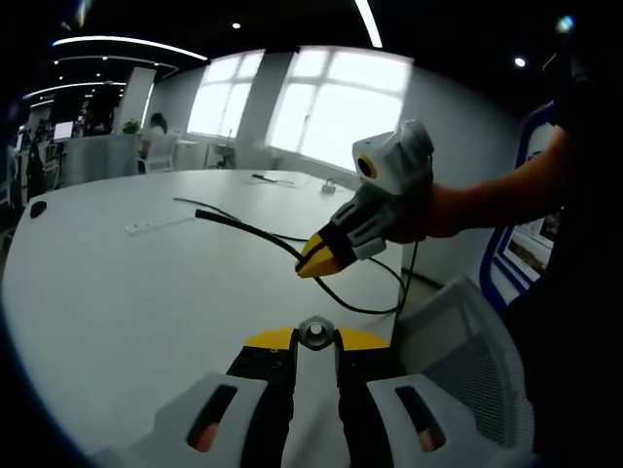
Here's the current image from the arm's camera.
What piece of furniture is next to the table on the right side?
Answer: A chair with a mesh back is next to the table on the right.
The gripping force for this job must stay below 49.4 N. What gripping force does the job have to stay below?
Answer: It has to stay below 49.4 N.
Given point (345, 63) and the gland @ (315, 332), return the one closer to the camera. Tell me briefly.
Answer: The gland @ (315, 332) is nearer the lens.
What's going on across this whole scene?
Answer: In an office-like room with bright windows and a dark ceiling, two grippers with yellow tips are at work over a big white table. One holds a black cable and the other holds a small grey part with a round opening. Chairs and at least one person can be seen in the background.
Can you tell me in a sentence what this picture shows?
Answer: A hand-held gripper with yellow tips holds a black cable over a white table, while a second gripper in the foreground holds a small grey ring-shaped part.
